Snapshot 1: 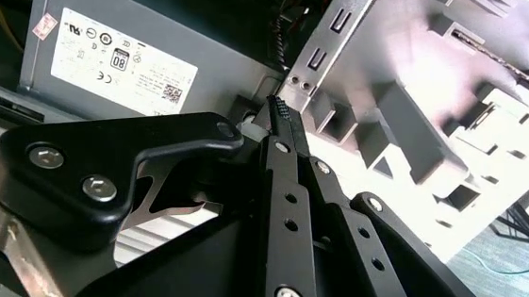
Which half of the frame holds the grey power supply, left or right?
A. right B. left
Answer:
B.
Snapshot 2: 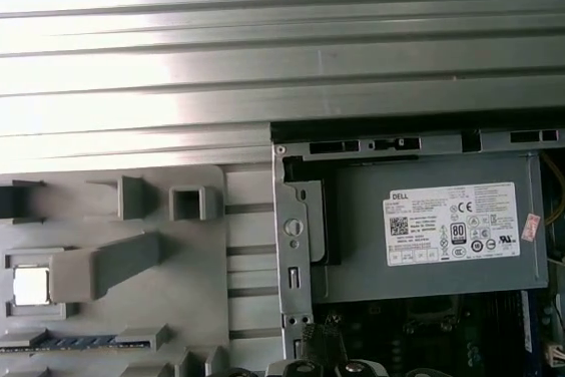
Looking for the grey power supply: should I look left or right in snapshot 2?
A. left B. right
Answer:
B.
